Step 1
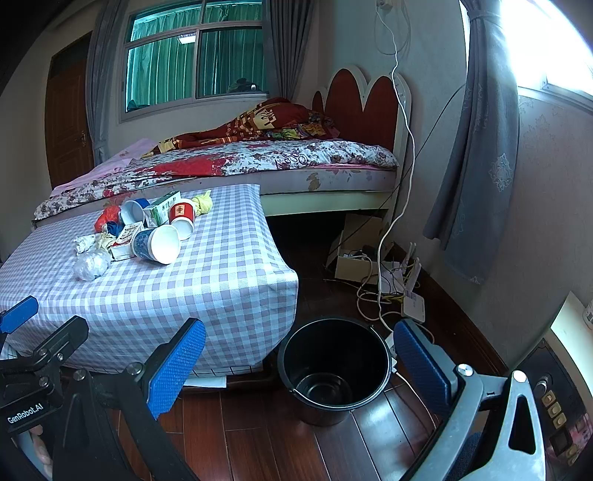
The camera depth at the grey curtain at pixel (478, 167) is 454mm.
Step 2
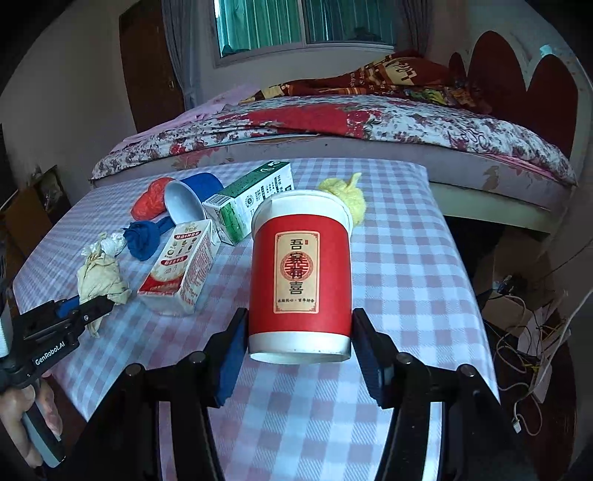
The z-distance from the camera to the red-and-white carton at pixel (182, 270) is 188mm.
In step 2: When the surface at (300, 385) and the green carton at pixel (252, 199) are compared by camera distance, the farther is the green carton at pixel (252, 199).
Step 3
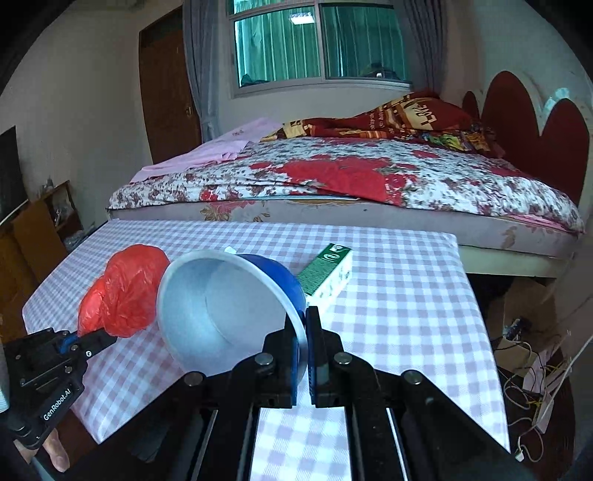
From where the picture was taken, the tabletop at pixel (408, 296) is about 298mm away.
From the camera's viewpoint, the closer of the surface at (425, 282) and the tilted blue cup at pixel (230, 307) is the tilted blue cup at pixel (230, 307).
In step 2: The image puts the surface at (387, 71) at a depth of 885mm.
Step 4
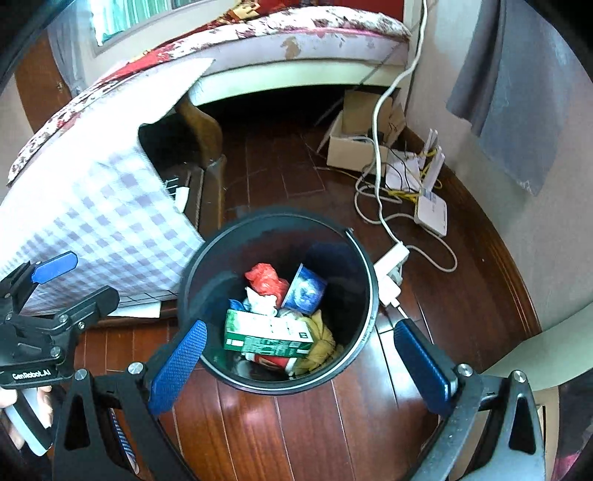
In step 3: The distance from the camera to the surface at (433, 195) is 452mm.
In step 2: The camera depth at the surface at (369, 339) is 85mm.
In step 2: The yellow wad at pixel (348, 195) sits 230mm from the camera.
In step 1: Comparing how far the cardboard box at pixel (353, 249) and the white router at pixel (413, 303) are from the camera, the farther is the cardboard box.
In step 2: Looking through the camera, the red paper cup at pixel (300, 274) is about 96mm away.
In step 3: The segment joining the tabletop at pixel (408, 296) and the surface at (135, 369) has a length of 402mm.
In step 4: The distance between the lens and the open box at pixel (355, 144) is 636mm.
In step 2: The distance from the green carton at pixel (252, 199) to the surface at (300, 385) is 201mm.
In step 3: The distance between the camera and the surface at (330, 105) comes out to 1548mm.
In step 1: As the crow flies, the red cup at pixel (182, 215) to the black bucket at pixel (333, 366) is 554mm.
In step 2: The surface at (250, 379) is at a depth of 144mm.
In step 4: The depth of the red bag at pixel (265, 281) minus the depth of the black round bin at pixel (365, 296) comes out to 112mm.
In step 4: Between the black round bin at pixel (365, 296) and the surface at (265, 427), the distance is 340mm.
